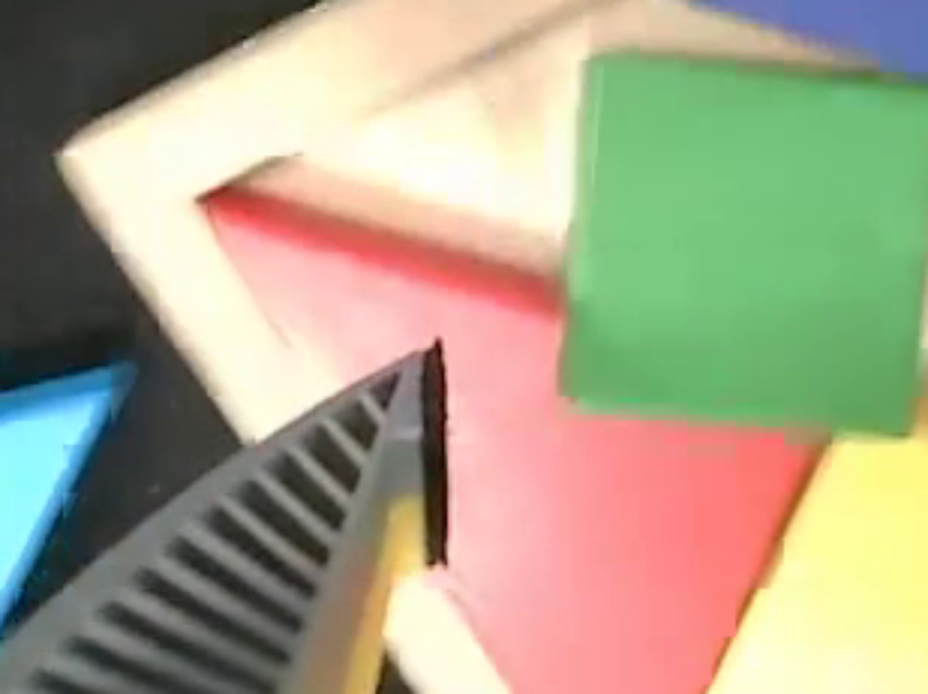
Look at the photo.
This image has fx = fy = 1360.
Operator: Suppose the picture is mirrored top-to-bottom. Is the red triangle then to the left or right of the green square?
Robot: left
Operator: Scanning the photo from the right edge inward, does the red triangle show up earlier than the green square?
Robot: no
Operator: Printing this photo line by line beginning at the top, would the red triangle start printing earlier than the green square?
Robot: no
